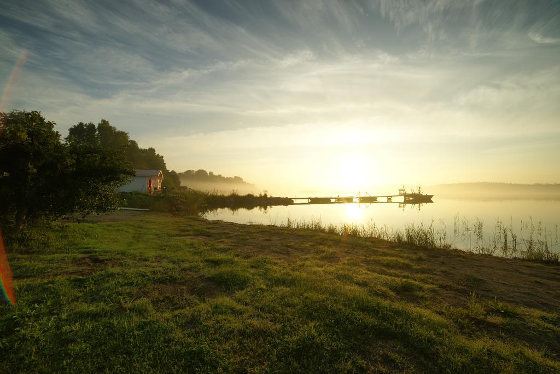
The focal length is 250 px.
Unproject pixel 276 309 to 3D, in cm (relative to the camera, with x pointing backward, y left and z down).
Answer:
(-441, 5, 214)

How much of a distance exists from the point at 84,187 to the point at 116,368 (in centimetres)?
683

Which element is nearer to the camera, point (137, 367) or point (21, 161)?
point (137, 367)

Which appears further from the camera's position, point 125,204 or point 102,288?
point 125,204

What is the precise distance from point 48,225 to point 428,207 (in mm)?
42260

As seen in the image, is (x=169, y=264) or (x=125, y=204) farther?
(x=125, y=204)

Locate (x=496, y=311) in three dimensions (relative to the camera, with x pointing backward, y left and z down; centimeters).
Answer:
(-466, -399, 230)

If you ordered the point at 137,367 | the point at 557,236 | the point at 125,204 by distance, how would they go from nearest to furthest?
the point at 137,367, the point at 125,204, the point at 557,236

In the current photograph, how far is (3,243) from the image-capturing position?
287 inches

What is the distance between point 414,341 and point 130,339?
13.0ft

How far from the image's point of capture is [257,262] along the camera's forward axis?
282 inches

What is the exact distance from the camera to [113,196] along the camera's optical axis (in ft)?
28.9

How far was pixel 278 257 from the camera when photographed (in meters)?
8.11

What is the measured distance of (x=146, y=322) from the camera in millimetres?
3877

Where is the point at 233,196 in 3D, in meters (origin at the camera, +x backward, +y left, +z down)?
(-39.12, 7.24, 1.52)

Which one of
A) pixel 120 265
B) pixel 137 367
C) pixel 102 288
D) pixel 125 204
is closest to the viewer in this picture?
pixel 137 367

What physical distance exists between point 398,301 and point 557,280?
5.48m

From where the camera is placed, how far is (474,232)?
16141mm

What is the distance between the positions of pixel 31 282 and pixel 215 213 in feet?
68.4

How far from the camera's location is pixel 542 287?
6133 mm

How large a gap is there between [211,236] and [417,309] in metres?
8.50

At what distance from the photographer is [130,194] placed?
88.2 ft

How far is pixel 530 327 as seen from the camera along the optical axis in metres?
4.15
